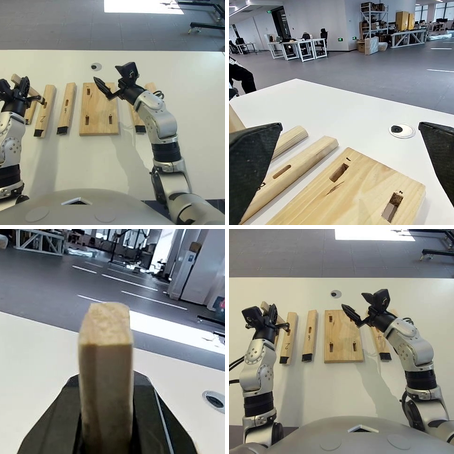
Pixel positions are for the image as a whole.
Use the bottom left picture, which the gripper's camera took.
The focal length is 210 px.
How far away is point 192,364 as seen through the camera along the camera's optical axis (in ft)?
1.531

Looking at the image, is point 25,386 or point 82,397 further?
point 25,386

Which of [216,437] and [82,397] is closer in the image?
[82,397]

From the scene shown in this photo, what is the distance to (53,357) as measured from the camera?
0.354 m

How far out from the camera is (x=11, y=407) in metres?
0.240

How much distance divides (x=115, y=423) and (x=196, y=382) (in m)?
0.380

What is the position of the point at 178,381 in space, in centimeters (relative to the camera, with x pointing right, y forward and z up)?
(12.1, 38.8, -7.4)

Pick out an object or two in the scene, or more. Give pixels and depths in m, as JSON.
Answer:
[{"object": "wooden stick", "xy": [105, 383], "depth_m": 0.055}]

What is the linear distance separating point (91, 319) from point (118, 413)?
0.091ft

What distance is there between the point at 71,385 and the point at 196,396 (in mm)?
332

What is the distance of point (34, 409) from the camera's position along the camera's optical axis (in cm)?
24.5

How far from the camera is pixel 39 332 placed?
0.424 metres

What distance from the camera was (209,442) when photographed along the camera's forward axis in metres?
0.264

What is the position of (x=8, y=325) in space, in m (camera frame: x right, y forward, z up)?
(-0.201, 0.418, 0.031)

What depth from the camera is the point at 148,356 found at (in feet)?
1.476

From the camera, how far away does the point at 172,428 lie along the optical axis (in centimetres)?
6.0
